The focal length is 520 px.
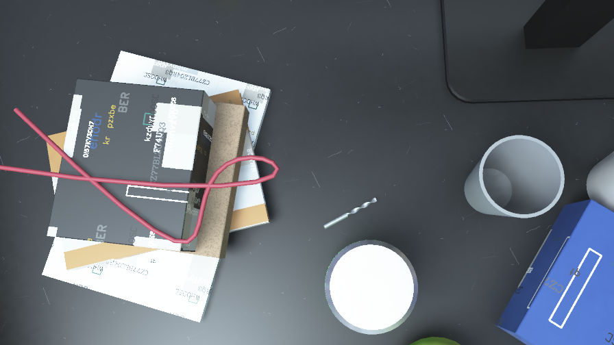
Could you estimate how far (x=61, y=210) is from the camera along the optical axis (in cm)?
43.9

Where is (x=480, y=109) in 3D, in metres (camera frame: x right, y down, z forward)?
(0.181, -0.066, 0.541)

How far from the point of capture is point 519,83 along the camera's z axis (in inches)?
21.00

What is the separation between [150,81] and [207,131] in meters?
0.120

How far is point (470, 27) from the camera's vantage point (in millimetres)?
545

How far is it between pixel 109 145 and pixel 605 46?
1.636 feet

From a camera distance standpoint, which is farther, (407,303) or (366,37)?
(366,37)

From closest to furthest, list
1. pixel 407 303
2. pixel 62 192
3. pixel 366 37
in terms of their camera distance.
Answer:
pixel 407 303 → pixel 62 192 → pixel 366 37

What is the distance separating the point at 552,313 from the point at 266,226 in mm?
276

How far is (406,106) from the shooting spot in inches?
21.45

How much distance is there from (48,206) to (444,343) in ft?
1.372

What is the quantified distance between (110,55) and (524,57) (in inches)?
17.44

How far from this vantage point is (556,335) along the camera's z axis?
0.449 meters

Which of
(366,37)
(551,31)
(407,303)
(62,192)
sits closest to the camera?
(407,303)

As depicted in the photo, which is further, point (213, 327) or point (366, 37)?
point (366, 37)

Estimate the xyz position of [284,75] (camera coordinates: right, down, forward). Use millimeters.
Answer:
(-25, -104, 557)

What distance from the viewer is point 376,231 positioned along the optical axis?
0.525m

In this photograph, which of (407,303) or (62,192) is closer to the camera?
(407,303)

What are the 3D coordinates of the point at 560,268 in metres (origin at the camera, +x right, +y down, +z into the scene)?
(0.224, 0.085, 0.458)

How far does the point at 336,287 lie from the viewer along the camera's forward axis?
410mm

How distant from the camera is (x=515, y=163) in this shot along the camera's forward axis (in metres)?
0.493

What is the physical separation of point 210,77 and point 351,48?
0.154 meters

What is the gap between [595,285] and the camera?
1.489 feet
